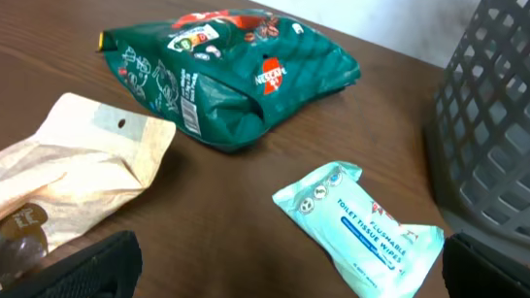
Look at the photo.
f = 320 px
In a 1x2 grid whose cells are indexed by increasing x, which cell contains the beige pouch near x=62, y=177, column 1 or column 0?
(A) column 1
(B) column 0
B
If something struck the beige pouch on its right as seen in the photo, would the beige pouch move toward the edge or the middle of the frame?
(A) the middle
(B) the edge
B
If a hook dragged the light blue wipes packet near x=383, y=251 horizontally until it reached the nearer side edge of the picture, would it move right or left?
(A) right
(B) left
A
